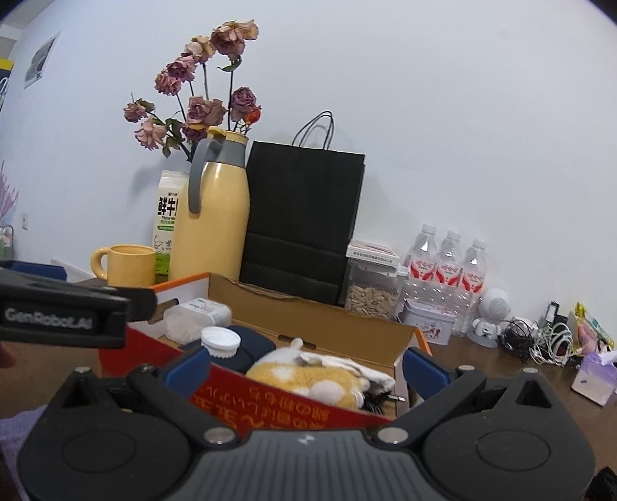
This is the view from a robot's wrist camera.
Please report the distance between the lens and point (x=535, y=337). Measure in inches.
Depth: 20.5 inches.
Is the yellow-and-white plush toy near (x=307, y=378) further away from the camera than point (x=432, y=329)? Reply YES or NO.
NO
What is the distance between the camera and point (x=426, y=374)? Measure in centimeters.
Estimated at 10.3 centimeters.
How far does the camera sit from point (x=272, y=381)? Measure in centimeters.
It's about 21.1 centimeters away.
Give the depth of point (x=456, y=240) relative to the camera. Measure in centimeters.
60.5 centimeters from the camera.
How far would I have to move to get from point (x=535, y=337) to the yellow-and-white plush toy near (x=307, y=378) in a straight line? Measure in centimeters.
Roughly 62.7 centimeters.
